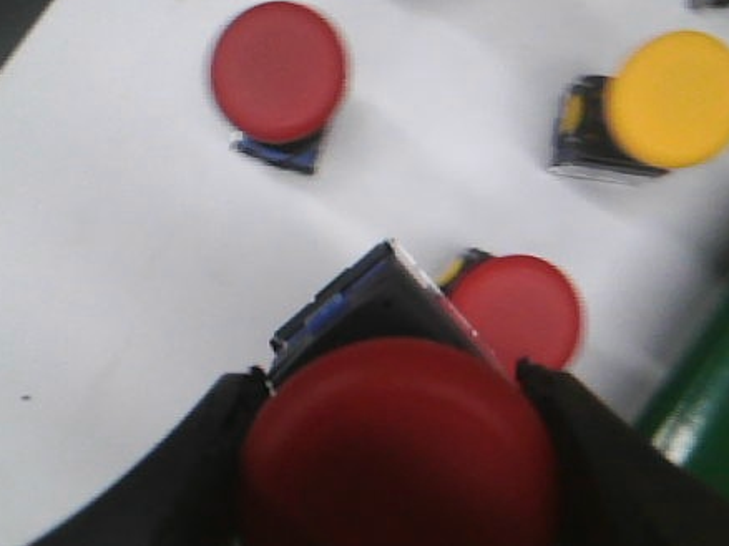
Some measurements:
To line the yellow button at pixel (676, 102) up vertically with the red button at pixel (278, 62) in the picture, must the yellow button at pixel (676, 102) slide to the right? no
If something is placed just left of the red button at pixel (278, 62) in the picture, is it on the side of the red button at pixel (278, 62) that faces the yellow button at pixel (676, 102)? no
